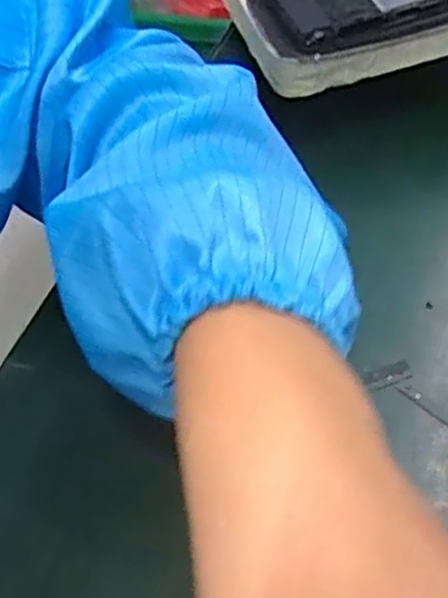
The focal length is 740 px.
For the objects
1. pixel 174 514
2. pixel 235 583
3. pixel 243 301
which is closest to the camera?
pixel 235 583

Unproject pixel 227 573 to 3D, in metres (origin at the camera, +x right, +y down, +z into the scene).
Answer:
(0.001, 0.060, 0.159)

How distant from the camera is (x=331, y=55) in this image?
1.171 ft

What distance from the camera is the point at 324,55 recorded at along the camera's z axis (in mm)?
355

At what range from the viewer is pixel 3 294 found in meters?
1.322

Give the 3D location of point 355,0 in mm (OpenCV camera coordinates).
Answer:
(66, -147, 368)

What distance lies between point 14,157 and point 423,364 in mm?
183

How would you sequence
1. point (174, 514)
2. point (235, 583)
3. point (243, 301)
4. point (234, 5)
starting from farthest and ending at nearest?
point (234, 5)
point (174, 514)
point (243, 301)
point (235, 583)

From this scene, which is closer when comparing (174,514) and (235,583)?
(235,583)

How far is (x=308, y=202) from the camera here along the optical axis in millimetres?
233

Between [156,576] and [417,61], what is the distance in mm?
273

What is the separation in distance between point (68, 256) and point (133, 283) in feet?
0.090

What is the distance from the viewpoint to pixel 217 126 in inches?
10.67

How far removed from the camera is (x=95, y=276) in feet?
0.753

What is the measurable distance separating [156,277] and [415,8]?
235mm

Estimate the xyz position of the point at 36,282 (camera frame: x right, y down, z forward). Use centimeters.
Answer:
(-31.7, -2.5, 132.0)

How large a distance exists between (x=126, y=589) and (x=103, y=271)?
12.1 centimetres

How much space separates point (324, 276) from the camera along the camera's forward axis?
0.748 ft

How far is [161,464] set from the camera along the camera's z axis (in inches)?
11.65

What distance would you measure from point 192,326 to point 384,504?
0.230 feet

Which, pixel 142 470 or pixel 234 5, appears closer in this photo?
pixel 142 470

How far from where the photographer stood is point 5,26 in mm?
300
